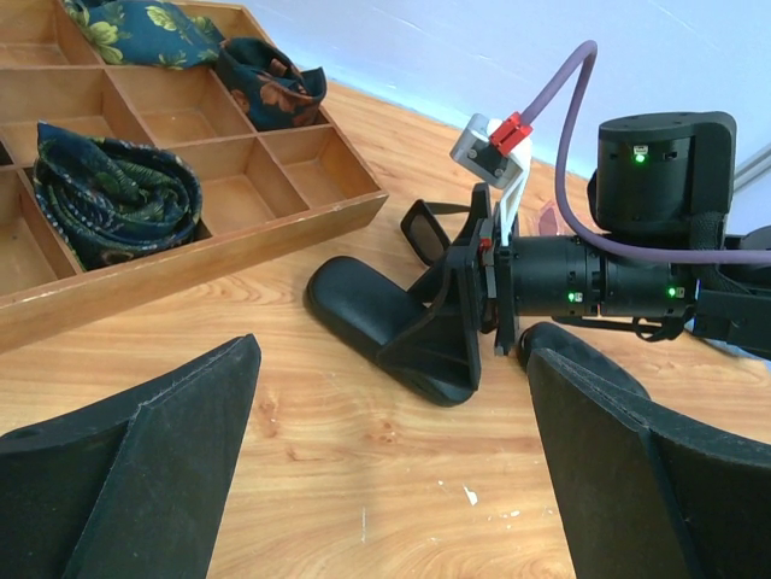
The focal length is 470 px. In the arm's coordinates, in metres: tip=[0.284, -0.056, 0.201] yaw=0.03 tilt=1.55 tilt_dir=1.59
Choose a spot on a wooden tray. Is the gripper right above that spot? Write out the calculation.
Wooden tray: pixel (290, 189)
Where the gripper would land: (248, 499)
Offset right in the image ≈ -0.024 m (measured in the arm's xy plane; from this camera angle, the point appears right of the landing spot)
Offset up in the image ≈ 0.225 m
Image right, in the arm's axes = (cos(yaw), sin(yaw)) = (cos(0.03), sin(0.03)) = (1.000, 0.030)
Image up, in the arm's axes = (-sin(yaw), cos(yaw)) = (-0.030, 1.000)
Move = offset right × image right + offset up × image up = -0.024 × (1.000, 0.030) + 0.225 × (-0.030, 1.000) = (-0.031, 0.224) m
Goal = tip + move = (0.284, -0.056) + (-0.031, 0.224) = (0.253, 0.168) m
Distance to move = √((-0.031)² + 0.224²) = 0.226 m
Lined up (within 0.02 m)? 0.226 ≥ 0.02, so no
